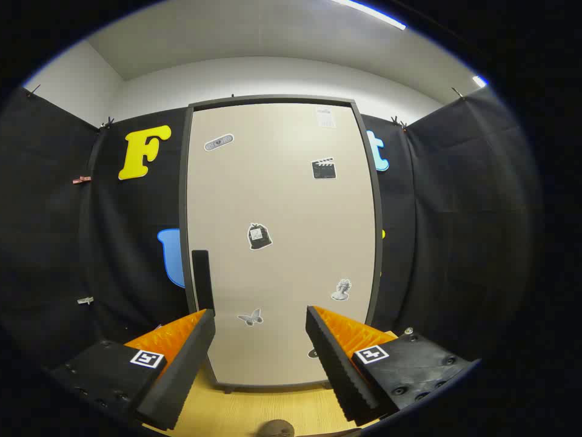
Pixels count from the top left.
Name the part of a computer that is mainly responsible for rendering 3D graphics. The graphics processing unit (GPU)
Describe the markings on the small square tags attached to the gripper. Black and white blocky marker patterns
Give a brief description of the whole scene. A wide-angle view shows a pale, dark-framed door panel decorated with several grey stickers. Black curtains with colourful letters hang around it, and two gripper fingers with orange parts reach in from the bottom.
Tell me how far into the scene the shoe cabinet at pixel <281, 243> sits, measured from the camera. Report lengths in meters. 0.359m
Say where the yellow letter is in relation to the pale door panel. The yellow letter is on the black curtain to the left of the pale door panel.
